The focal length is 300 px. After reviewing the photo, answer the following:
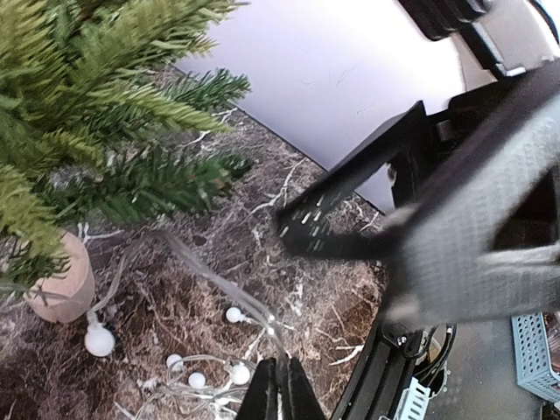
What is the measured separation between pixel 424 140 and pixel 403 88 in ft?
1.410

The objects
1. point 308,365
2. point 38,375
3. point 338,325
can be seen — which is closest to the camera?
point 38,375

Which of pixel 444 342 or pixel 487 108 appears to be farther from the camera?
pixel 444 342

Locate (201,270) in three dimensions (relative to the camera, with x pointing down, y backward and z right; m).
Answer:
(0.067, -0.326, -0.079)

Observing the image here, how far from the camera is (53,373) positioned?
19.2cm

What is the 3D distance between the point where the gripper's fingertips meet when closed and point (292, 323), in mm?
245

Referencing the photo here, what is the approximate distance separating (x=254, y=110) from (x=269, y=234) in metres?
0.372

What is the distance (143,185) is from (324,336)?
0.289 m

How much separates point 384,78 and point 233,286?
43.6cm

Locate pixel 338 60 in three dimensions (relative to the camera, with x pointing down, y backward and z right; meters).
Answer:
(-0.282, -0.508, 0.124)

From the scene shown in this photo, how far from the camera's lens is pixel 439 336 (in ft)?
1.243

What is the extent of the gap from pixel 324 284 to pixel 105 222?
0.925ft

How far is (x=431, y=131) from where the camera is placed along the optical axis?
124 mm

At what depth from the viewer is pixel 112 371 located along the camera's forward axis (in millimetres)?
219

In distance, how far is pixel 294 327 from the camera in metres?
0.323

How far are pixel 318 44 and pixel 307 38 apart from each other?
2.5 cm

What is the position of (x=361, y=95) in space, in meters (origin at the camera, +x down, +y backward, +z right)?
(-0.217, -0.521, 0.168)

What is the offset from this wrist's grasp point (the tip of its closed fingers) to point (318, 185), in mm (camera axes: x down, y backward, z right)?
(-63, -11, 14)

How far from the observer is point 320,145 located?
0.620m

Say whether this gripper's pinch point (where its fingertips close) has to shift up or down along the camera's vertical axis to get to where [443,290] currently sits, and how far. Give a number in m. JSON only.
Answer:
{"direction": "up", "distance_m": 0.044}

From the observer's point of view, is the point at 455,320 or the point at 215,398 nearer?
the point at 455,320

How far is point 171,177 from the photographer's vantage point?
0.109 meters

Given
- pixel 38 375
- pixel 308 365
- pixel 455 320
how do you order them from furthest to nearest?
pixel 308 365 > pixel 38 375 > pixel 455 320

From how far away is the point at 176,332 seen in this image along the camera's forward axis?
270 mm

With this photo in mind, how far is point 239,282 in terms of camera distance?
0.336 meters

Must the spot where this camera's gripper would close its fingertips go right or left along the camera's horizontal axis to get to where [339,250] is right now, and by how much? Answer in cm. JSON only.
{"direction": "right", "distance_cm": 2.1}

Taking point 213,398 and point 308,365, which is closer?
point 213,398
